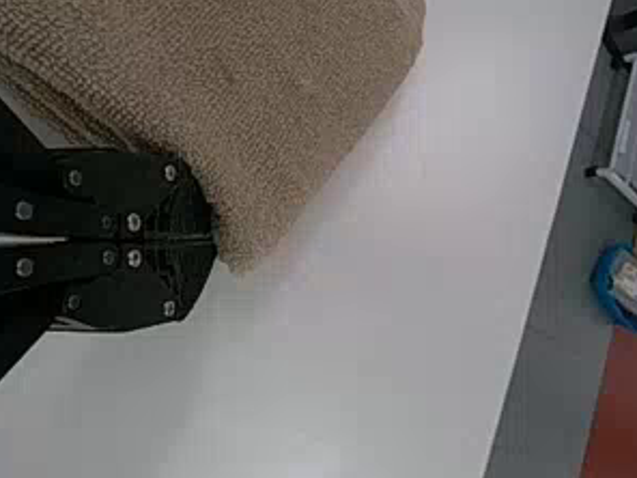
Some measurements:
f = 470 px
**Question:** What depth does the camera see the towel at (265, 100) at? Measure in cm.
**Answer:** 21.8

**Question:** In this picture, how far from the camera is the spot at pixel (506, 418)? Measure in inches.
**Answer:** 57.4

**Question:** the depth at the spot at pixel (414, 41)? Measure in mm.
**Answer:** 270

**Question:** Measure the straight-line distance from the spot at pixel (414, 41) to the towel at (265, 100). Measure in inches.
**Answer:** 4.3

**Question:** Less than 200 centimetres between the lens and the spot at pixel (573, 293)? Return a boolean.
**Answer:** True

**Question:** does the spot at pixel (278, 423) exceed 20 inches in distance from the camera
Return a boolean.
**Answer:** False

